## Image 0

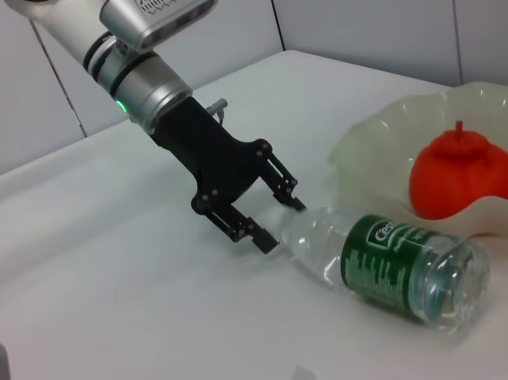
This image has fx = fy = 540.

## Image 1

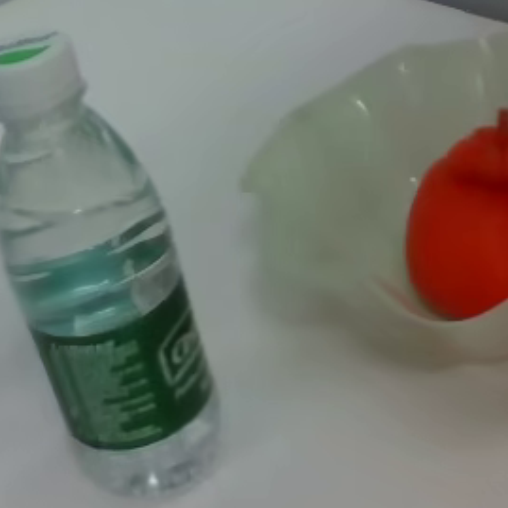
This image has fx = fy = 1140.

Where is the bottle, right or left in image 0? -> Right
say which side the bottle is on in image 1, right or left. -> Left
